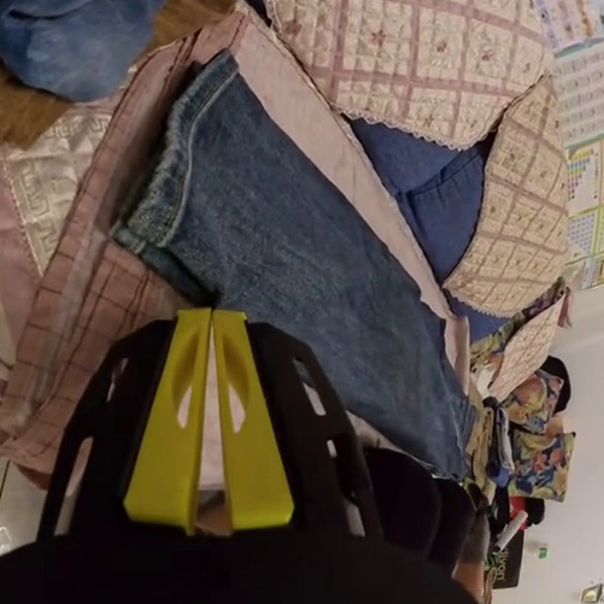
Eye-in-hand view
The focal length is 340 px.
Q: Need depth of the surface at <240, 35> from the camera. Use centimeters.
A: Maybe 54.1 centimeters.
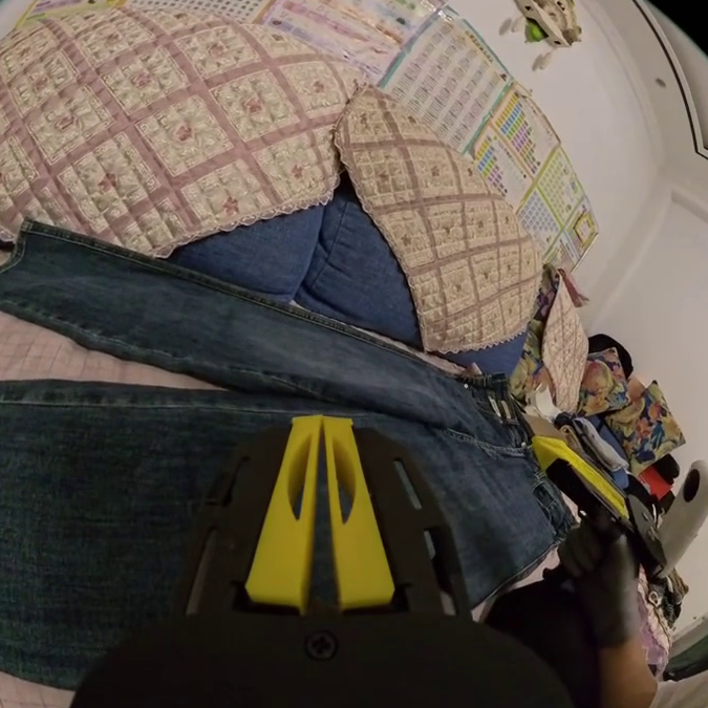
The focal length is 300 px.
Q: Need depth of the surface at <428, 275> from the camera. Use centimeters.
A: Maybe 114.8 centimeters.
